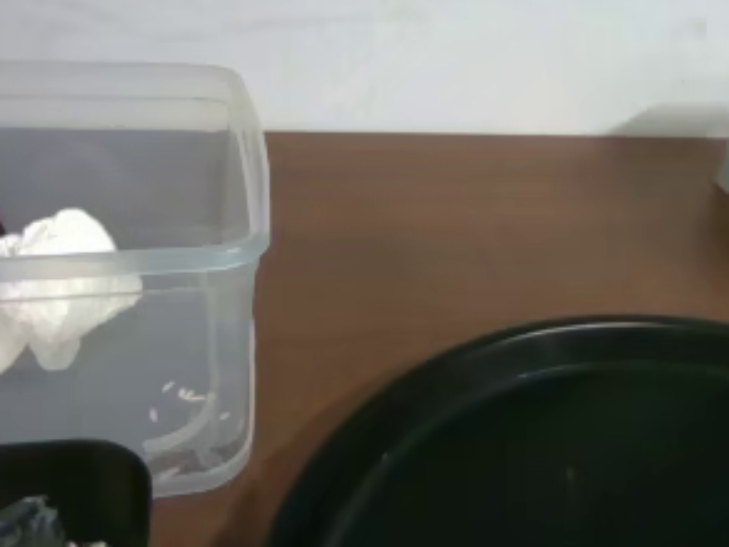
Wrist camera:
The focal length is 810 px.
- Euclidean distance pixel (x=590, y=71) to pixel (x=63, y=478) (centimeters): 52.0
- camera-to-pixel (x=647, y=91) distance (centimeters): 66.7
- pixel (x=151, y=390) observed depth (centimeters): 28.8
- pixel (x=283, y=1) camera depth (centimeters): 59.1
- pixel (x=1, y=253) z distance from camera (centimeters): 39.5
